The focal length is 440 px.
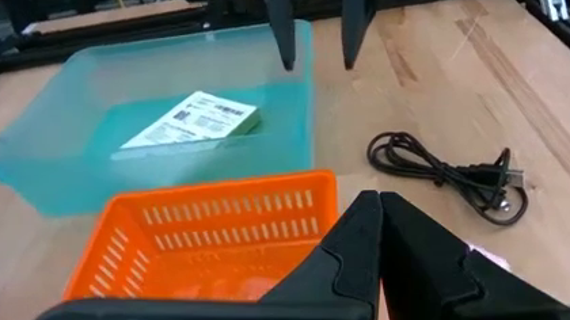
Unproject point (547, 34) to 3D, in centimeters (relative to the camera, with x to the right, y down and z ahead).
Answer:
(29.8, -14.2, 46.3)

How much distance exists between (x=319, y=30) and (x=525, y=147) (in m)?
0.32

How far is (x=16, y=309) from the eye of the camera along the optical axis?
1.061 feet

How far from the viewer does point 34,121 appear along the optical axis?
1.311ft

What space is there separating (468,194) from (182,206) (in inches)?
7.95

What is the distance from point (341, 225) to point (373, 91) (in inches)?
14.75

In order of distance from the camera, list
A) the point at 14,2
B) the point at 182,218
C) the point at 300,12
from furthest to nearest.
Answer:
the point at 14,2, the point at 300,12, the point at 182,218

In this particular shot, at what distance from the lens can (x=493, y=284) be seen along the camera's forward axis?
60mm

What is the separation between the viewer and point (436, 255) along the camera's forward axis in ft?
0.23

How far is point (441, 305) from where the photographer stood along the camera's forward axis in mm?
58

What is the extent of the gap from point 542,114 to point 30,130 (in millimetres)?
445

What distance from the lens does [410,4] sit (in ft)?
1.90

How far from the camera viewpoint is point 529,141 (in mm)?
345

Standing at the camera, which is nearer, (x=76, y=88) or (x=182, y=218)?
(x=182, y=218)

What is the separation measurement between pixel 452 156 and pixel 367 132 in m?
0.08

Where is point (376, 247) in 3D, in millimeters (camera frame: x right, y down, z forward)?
(16, 15, 75)

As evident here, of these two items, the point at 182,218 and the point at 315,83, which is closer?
the point at 182,218

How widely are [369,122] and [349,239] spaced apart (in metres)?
0.34

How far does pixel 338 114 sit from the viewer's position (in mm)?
422

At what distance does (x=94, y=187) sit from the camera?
356 mm

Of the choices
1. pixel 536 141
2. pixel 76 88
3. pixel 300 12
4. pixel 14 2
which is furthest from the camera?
pixel 14 2

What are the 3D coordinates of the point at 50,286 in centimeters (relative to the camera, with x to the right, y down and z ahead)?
(-16.6, 9.0, 33.3)

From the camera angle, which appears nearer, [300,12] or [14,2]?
[300,12]
